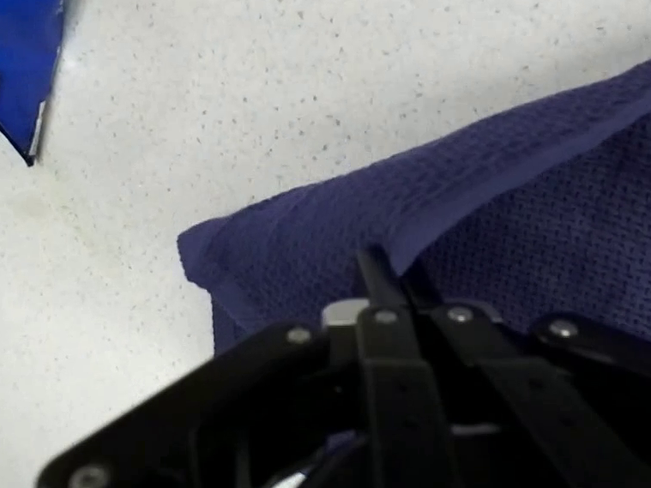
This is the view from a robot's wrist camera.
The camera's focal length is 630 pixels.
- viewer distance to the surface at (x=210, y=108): 12.6 inches
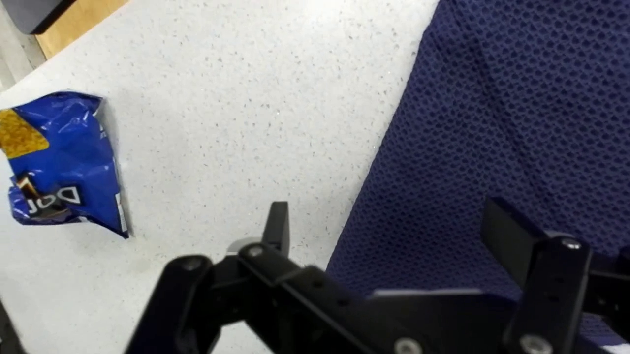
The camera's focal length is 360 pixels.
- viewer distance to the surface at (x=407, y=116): 9.0 inches
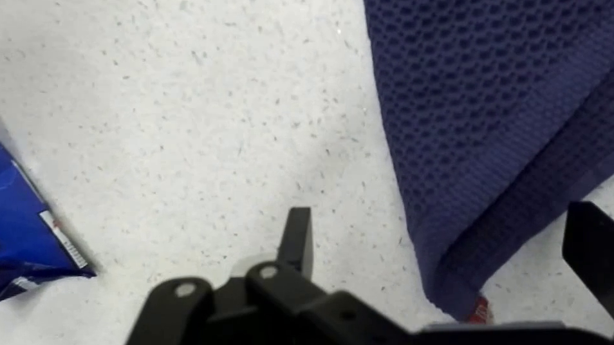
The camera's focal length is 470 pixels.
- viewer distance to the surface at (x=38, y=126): 11.0 inches
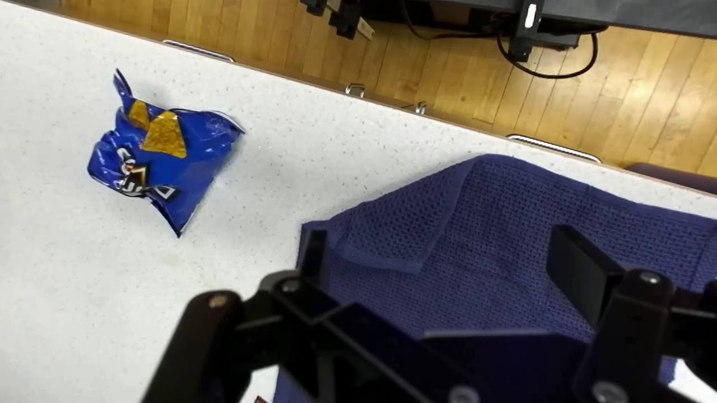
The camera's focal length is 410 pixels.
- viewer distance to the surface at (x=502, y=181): 13.4 inches
